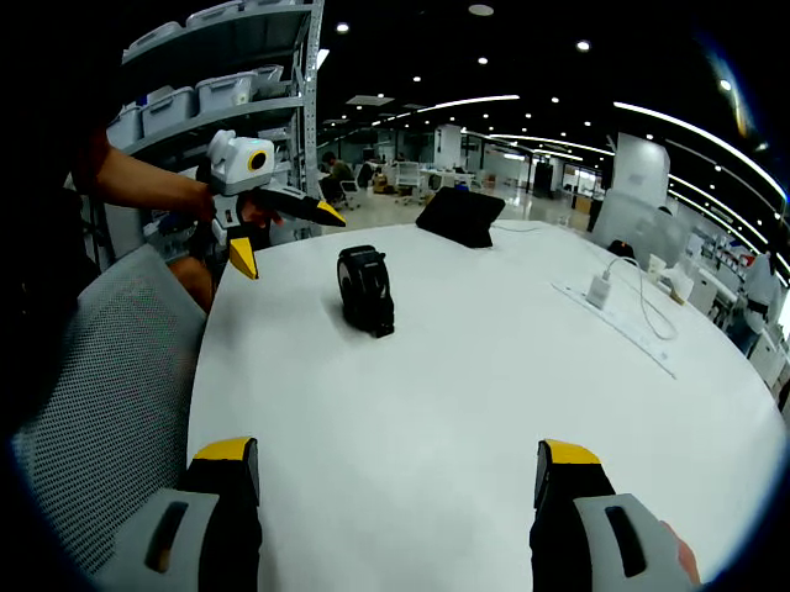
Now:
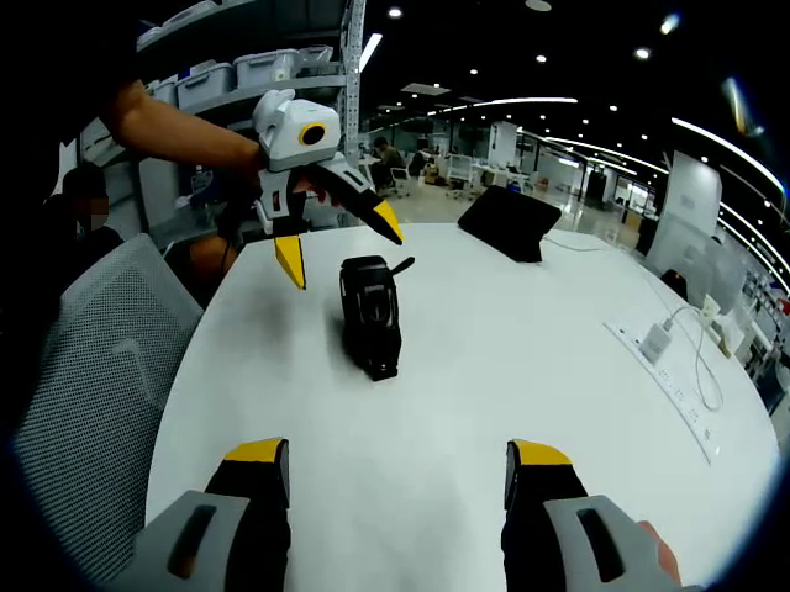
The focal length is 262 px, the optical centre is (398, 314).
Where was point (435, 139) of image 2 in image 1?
[380, 149]
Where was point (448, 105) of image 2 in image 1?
[392, 114]
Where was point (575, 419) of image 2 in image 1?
[538, 348]
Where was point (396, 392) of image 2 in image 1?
[396, 344]
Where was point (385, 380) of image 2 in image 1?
[386, 336]
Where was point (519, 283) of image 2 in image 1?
[474, 265]
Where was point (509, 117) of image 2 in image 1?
[452, 120]
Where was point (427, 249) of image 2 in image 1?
[391, 248]
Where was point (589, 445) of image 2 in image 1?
[554, 364]
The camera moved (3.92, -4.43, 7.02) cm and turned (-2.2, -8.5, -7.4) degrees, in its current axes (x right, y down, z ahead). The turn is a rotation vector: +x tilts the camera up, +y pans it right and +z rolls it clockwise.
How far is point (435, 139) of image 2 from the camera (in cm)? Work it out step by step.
Same point in image 1: (380, 149)
Lens distortion: too large to triangulate
Estimated depth ~ 480.8 cm
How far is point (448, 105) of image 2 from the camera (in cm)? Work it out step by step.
Same point in image 1: (392, 114)
Lens distortion: too large to triangulate
Estimated depth ~ 431.5 cm
